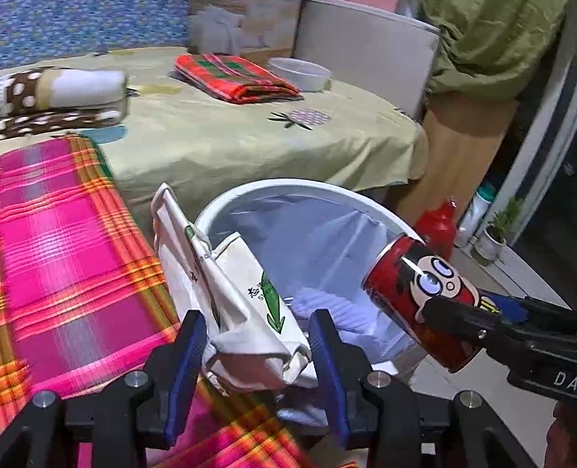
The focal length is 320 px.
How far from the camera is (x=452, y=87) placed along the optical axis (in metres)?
0.842

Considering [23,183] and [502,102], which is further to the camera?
[502,102]

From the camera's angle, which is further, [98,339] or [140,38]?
[140,38]

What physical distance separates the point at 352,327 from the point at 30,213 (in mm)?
362

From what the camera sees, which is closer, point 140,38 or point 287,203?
point 287,203

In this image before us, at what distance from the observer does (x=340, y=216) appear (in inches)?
14.82

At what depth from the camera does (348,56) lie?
108.8 cm

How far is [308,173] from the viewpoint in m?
0.706

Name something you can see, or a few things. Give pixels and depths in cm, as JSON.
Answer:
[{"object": "crumpled white carton", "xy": [239, 303], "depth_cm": 12.0}, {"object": "plaid blanket", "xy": [17, 252], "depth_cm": 19.5}]

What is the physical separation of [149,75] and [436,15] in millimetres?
979

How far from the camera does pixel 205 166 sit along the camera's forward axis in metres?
0.537

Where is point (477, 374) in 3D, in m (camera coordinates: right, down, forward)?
(0.560, 0.401, 0.750)

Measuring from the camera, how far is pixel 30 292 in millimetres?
175

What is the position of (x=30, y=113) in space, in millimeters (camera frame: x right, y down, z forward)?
(-523, -255, 466)

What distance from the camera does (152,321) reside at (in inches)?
7.62

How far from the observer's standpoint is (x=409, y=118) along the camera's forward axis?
3.148ft

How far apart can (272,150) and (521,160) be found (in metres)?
0.873

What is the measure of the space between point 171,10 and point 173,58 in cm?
30.9
